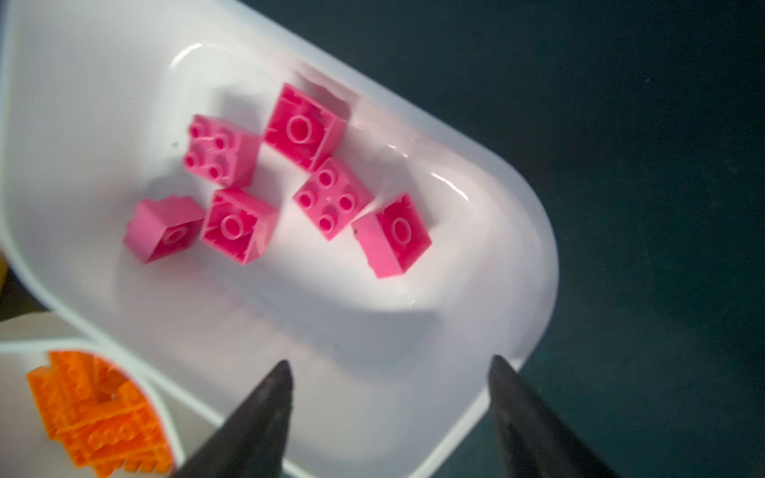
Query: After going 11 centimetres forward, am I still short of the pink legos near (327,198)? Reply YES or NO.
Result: NO
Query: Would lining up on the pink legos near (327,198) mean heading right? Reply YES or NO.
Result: NO
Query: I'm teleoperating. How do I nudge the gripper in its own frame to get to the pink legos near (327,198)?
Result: 2.8 centimetres left, then 3.4 centimetres up, then 7.0 centimetres forward
